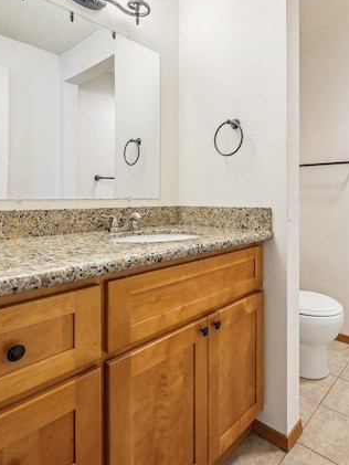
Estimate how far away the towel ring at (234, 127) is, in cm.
142.9
